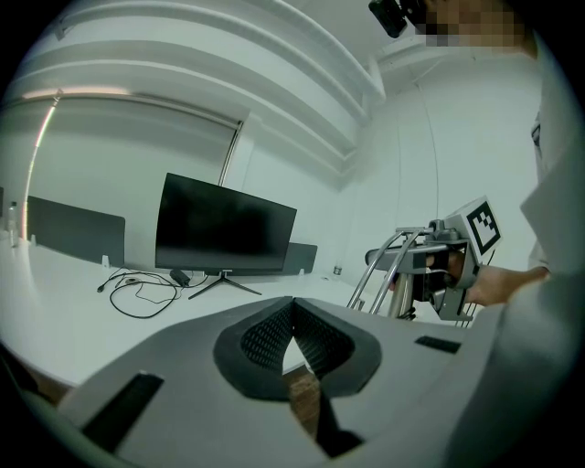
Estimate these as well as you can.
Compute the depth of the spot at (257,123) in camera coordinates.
The spot at (257,123) sits about 72.7 cm away.
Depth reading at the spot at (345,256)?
118.4 cm.
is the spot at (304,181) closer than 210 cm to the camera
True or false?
True.
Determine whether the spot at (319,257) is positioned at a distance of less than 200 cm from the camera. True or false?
True.
